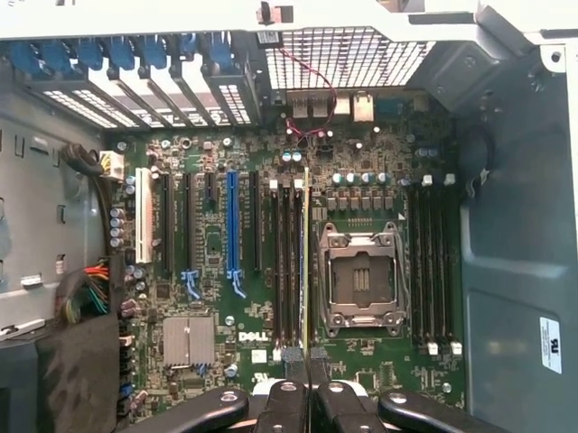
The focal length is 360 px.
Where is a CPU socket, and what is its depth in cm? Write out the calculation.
Position in the image: (361, 275)
Edge pixels: (362, 233), (363, 327)
Size in pixels = √((363 − 362)² + (327 − 233)²) = 94 px
True size ≈ 8.4 cm
Depth = focal length × true size / size in pixels = 360 × 8.4 / 94 = 32.2 cm
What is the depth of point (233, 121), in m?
0.314
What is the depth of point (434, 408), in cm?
8.2
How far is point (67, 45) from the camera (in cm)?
21.6
